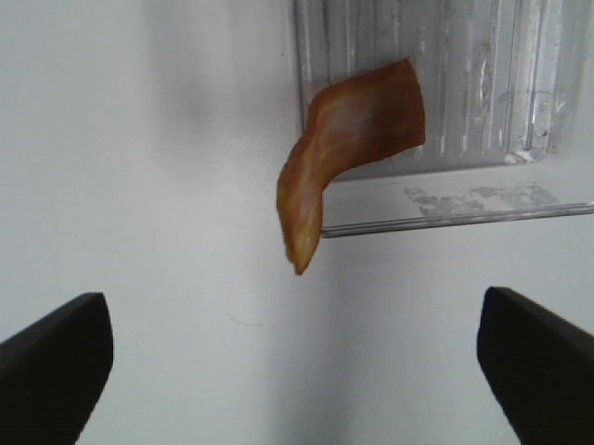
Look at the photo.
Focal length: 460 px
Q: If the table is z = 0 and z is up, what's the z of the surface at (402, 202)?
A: 2.7 centimeters.
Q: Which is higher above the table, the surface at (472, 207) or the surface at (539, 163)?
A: The surface at (472, 207).
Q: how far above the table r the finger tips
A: 12.2 centimeters.
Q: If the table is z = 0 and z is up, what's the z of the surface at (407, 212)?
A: 3.7 centimeters.
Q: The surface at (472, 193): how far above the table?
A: 2.5 centimeters.
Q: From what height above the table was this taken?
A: 22.5 centimeters.
